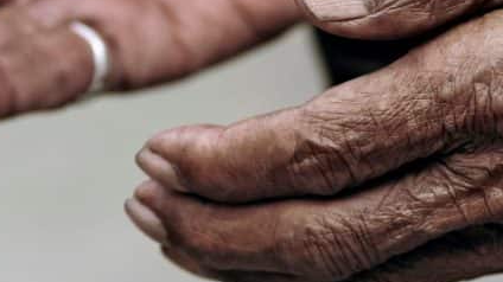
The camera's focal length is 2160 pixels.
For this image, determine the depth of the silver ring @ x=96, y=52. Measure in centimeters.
Approximately 59.8 centimeters.
